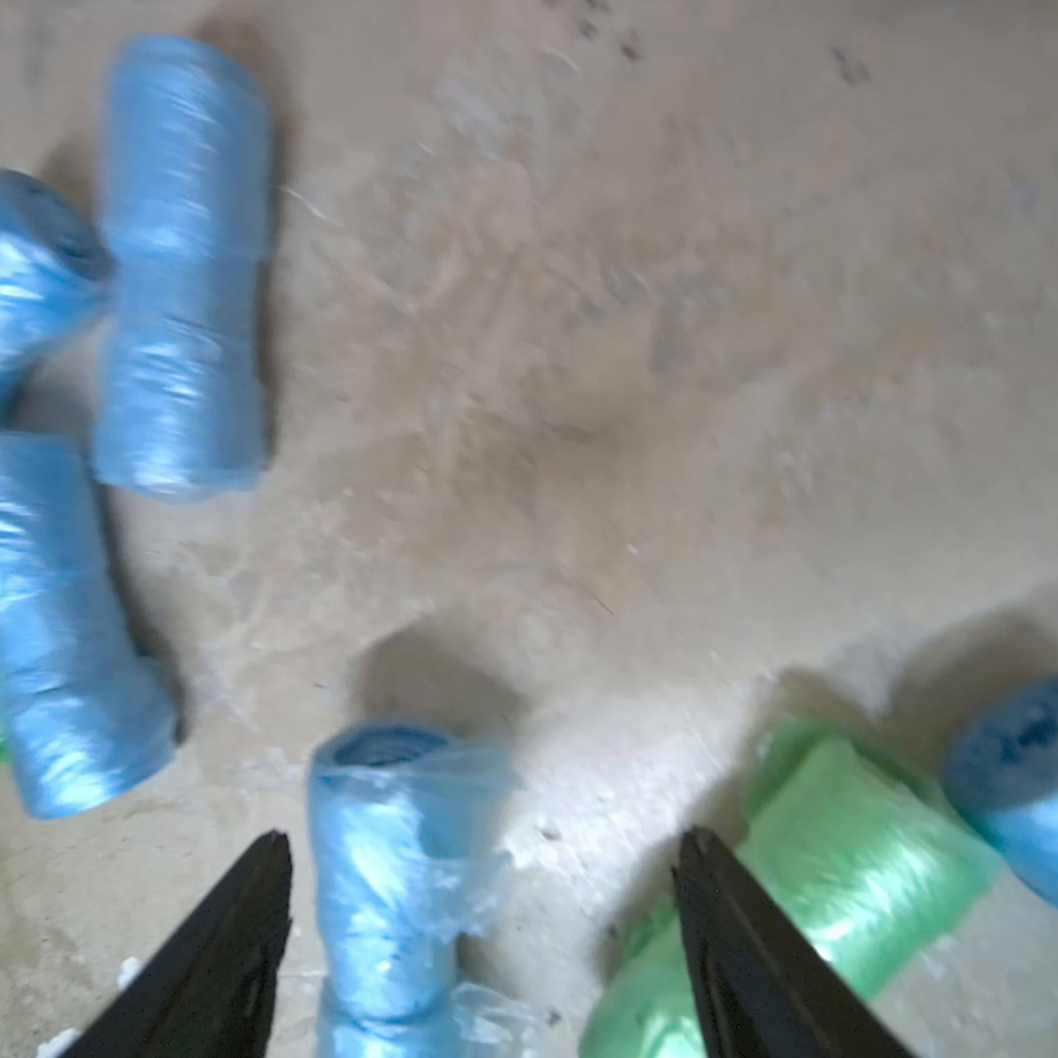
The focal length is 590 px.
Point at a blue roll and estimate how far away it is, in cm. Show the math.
Position in the image: (384, 871)
Opposite edges: (316, 890), (489, 890)
Size in the image = 489 − 316 = 173 px
Physical size ≈ 4.3 cm
Distance from the camera = focal length × physical size ÷ size in the image = 590 × 4.3 ÷ 173 = 14.7 cm
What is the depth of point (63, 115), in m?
0.189
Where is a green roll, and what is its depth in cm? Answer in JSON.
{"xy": [830, 871], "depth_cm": 12.1}
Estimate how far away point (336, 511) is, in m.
0.175
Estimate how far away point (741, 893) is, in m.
0.078
